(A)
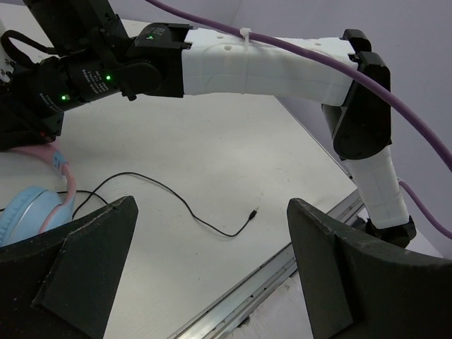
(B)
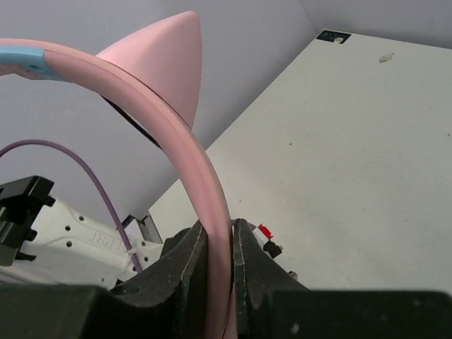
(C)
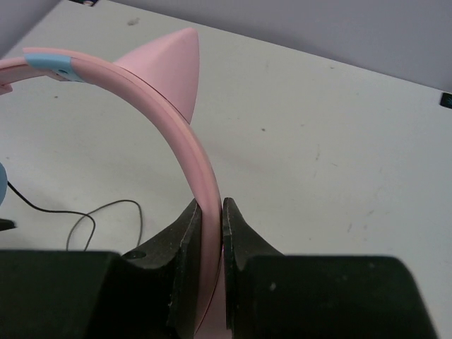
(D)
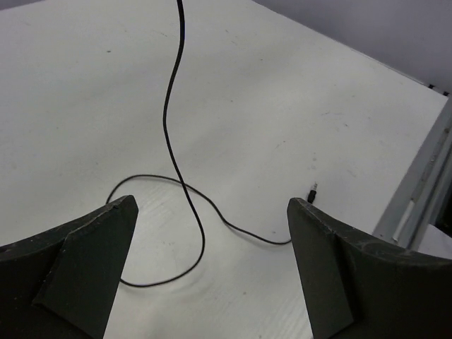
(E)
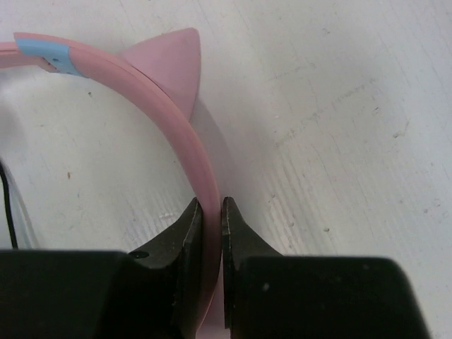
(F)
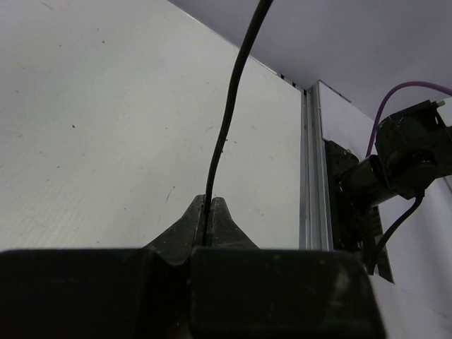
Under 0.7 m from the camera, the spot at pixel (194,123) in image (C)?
Yes
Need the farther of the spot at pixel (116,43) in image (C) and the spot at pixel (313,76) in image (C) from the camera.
The spot at pixel (116,43) in image (C)
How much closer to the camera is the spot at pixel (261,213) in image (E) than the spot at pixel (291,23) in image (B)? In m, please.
0.791 m
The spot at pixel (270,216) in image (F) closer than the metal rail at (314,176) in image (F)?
Yes
